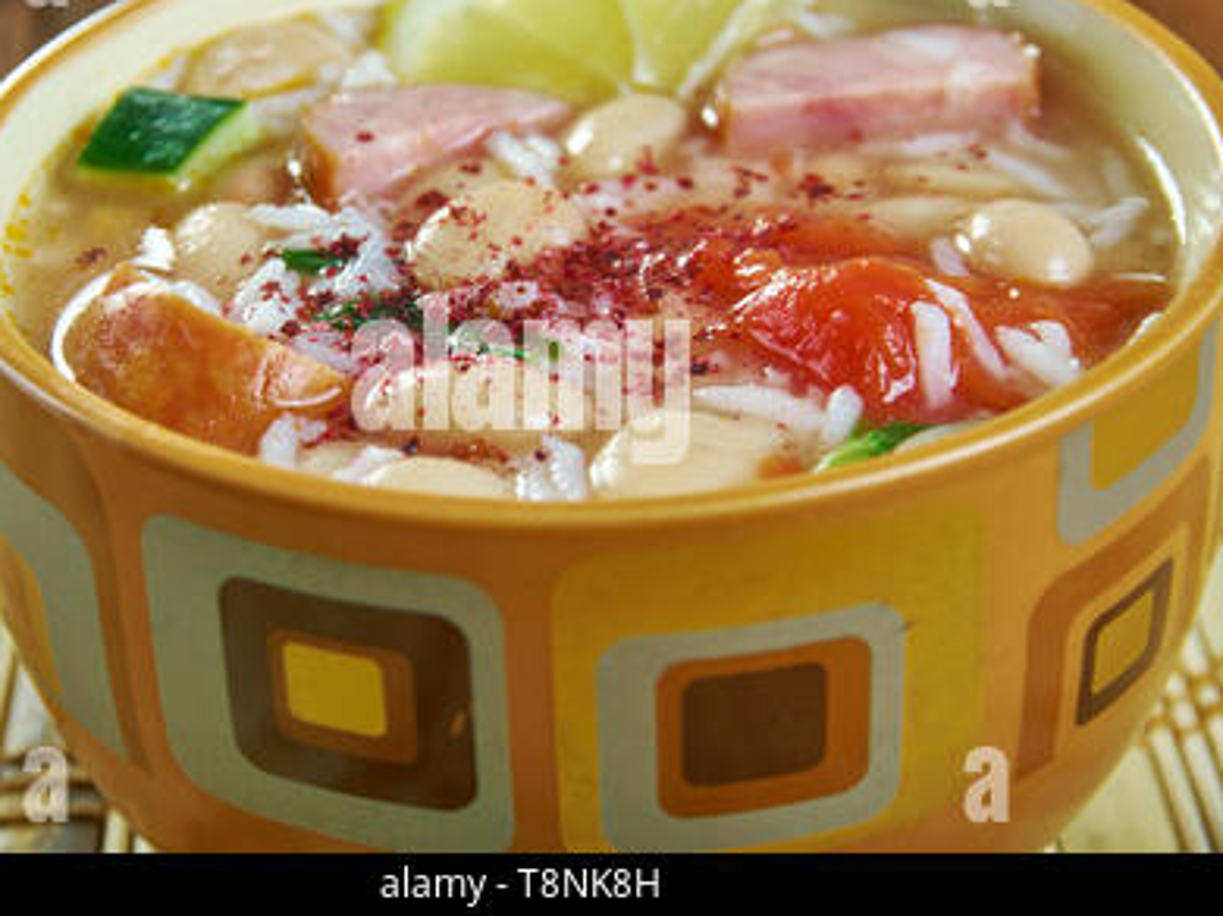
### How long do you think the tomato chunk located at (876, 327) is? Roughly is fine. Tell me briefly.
Approximately 40 mm.

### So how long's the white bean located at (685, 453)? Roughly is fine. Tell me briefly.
Probably 17 mm.

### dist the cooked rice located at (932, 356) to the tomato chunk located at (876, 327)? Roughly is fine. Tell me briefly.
Roughly 6 mm in a straight line.

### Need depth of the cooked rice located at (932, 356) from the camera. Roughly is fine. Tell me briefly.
Approximately 284 mm.

